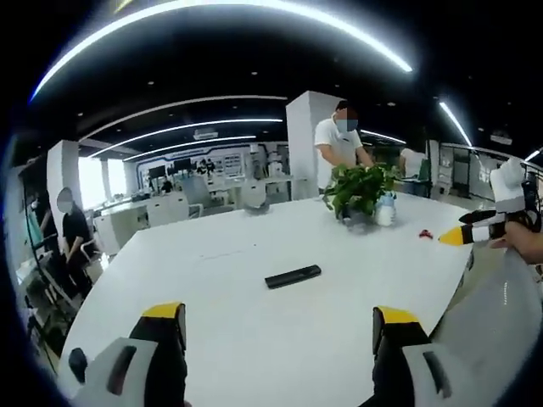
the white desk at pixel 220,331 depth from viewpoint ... 28.6 centimeters
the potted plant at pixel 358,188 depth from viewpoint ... 72.7 centimeters
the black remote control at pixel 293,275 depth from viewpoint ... 44.6 centimeters
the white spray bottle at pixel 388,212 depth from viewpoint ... 69.7 centimeters
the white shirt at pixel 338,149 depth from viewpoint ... 139.7 centimeters
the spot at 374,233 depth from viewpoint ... 66.7 centimeters
